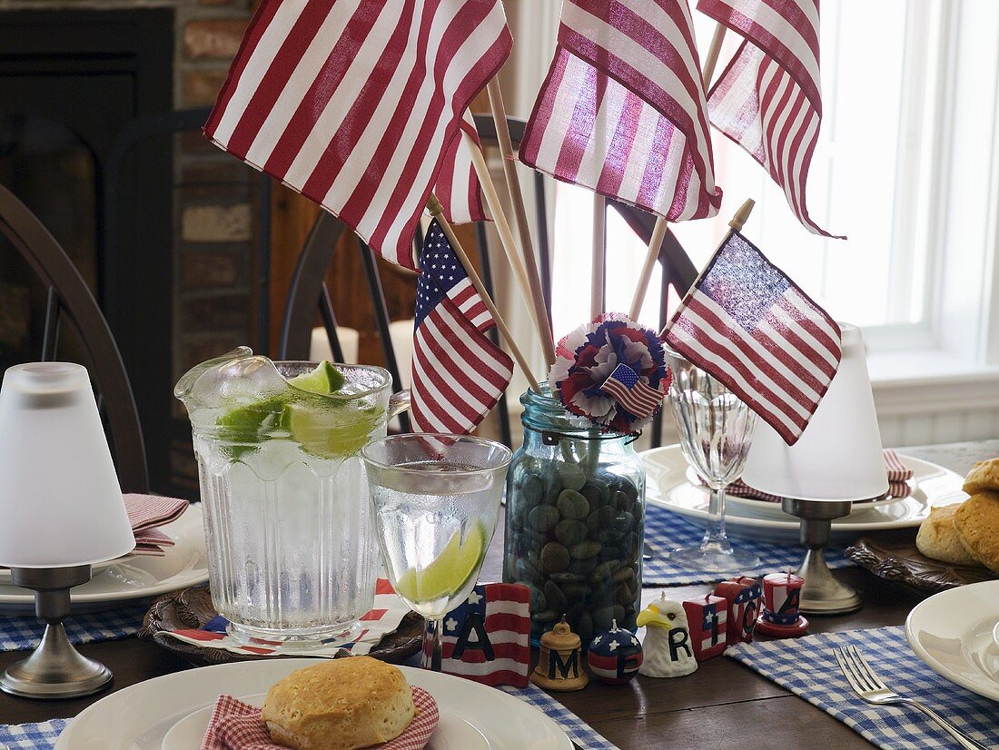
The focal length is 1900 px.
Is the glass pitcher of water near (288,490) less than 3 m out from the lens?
Yes.

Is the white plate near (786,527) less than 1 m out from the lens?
No.

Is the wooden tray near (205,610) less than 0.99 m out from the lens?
No.

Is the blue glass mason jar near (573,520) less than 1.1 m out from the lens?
No.

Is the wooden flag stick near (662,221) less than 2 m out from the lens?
Yes.

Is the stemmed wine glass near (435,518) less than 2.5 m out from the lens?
Yes.

